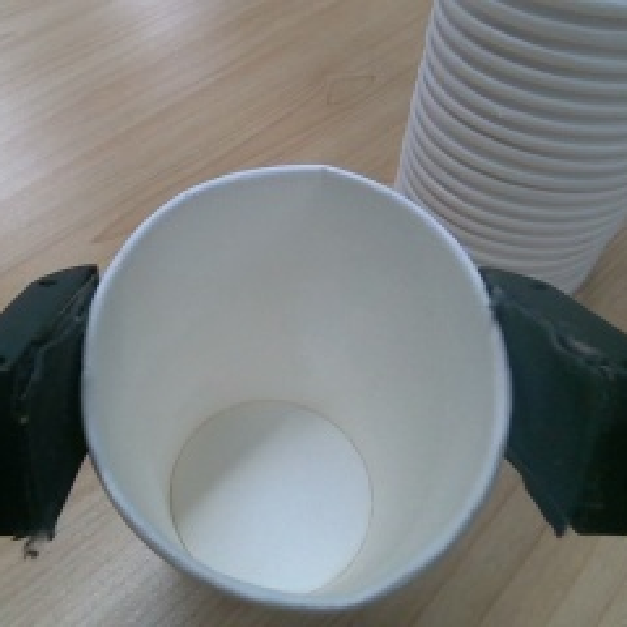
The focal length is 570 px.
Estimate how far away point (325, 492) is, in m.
0.136
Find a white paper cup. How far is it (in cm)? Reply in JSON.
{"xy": [293, 380], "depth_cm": 14.8}
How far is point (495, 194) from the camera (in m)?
0.153
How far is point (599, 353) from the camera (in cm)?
7.2
